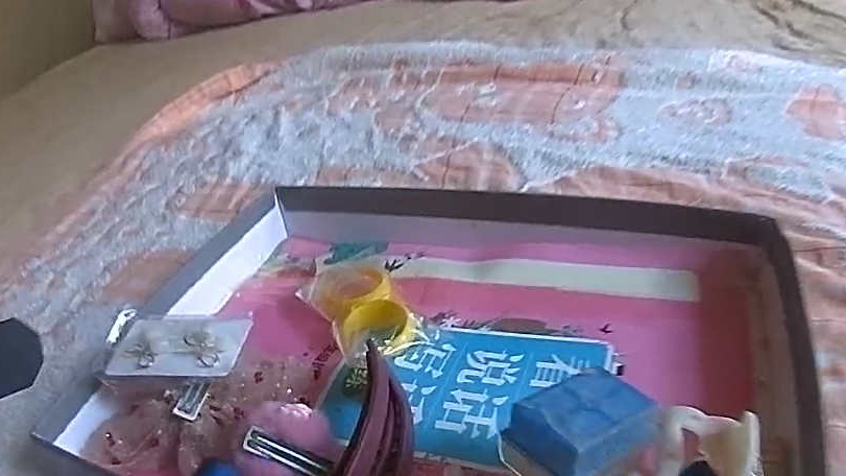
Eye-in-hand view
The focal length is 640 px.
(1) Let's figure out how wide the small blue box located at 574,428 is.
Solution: 30 millimeters
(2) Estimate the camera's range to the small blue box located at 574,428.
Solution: 185 millimeters
